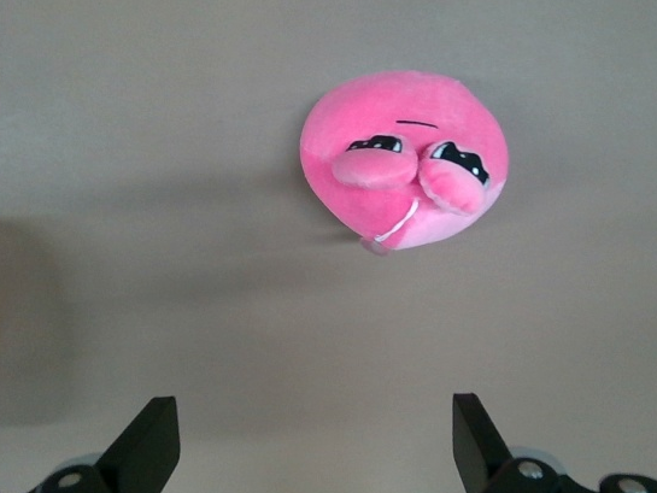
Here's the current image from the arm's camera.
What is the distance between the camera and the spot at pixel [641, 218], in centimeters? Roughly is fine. 50 centimeters
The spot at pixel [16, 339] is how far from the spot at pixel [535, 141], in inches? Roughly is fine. 25 inches
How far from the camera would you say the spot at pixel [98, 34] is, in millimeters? 472 millimeters
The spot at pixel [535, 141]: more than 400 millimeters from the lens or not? yes
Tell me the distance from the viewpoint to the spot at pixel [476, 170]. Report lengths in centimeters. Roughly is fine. 33 centimeters
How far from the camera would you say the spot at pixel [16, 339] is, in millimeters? 560 millimeters
